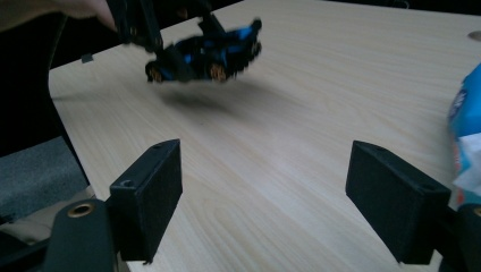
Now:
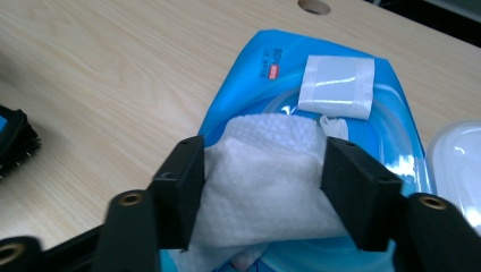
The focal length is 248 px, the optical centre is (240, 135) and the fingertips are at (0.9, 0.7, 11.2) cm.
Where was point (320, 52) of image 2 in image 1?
out of view
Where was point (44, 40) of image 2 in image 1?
[261, 86]
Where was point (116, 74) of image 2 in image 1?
[323, 105]
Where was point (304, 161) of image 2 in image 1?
out of view
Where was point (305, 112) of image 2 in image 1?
out of view
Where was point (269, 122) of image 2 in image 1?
out of view
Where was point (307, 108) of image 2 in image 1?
out of view
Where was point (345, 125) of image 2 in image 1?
out of view
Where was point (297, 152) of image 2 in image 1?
out of view
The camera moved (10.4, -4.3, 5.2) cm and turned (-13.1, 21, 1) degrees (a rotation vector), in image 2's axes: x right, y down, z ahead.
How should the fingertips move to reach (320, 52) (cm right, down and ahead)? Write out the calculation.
Match in image 1: out of view, so can't triangulate
Depth by eye ≈ 15.9 cm
Right of the camera = (x - centre x) × depth / focal length = (320 - 240) × 15.9 / 248 = 5.1 cm
Down from the camera = (y - centre y) × depth / focal length = (52 - 135) × 15.9 / 248 = -5.3 cm
From the fingertips = (right, down, depth) - fingertips = (5.1, -5.3, 15.9) - (0.9, 0.7, 11.2) = (4.2, -6.0, 4.7) cm
Is that point where the fingertips would close? no
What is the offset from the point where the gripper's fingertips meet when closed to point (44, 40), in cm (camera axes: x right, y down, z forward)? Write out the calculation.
Match in image 1: (261, 86)
Lens distortion: small
With the camera's turn undone = (261, 86) rotated by (13.1, -21, -1) degrees = (164, 20)
Parallax in x = 164 - 44 = 120 px
Pixels from centre = 164 - 240 = -76 px
Depth = (focal length × move right - pixels from centre × move ahead) / parallax = (248 × 10.4 - (-76) × 5.2) / 120 = (2579.2 - (-395.2)) / 120 = 2974.4 / 120 = 24.8 cm
Right of the camera ≈ -19.8 cm
Down from the camera ≈ -9.7 cm
From the fingertips = (right, down, depth) - fingertips = (-19.8, -9.7, 24.8) - (0.9, 0.7, 11.2) = (-20.7, -10.4, 13.6) cm
Is that point where the fingertips would close? no
